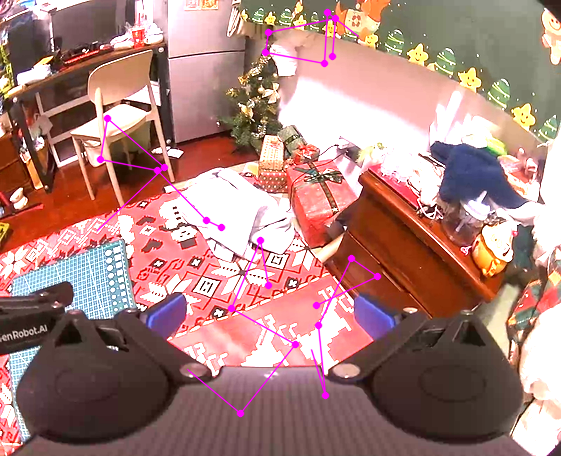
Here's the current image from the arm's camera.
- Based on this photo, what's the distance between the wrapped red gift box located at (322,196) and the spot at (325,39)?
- 75.0 cm
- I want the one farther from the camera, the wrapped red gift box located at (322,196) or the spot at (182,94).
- the spot at (182,94)
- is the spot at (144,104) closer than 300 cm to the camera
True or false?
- true
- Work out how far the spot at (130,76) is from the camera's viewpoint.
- 81.6 cm
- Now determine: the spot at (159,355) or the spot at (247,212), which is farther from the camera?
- the spot at (247,212)
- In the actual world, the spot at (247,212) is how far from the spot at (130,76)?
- 87.9 cm
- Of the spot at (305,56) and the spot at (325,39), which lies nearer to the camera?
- the spot at (325,39)
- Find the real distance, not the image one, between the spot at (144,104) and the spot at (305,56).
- 93.2 cm
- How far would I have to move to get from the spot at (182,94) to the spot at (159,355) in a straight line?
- 166.7 cm
